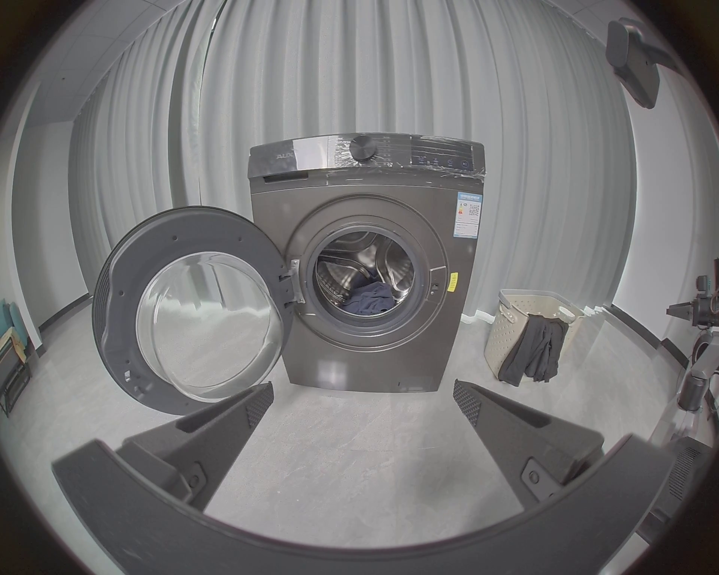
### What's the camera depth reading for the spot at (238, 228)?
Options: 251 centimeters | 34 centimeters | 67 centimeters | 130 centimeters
34 centimeters

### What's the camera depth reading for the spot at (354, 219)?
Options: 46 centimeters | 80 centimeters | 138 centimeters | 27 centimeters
46 centimeters

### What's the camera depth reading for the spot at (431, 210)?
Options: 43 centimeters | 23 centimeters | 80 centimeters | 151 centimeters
43 centimeters

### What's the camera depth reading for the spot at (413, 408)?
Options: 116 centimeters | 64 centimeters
64 centimeters

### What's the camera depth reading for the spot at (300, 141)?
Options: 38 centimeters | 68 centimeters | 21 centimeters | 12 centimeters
38 centimeters

